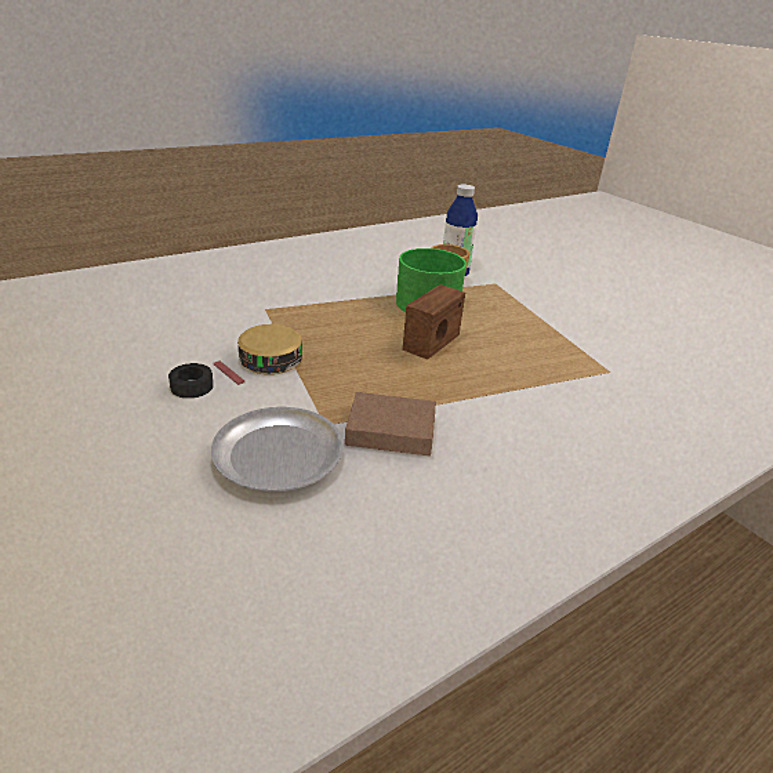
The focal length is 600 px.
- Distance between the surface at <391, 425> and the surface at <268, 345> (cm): 21.7
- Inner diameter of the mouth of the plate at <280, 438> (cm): 13.3
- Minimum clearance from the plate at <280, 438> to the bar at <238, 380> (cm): 8.4
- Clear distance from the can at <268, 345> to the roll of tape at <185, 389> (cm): 4.7
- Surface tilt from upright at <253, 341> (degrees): 89
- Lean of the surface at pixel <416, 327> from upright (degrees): 0
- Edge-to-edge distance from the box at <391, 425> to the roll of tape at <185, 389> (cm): 18.3
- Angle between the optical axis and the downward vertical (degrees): 57
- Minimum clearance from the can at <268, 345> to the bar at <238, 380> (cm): 1.6
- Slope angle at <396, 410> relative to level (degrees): 0
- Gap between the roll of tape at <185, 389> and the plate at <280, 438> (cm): 8.3
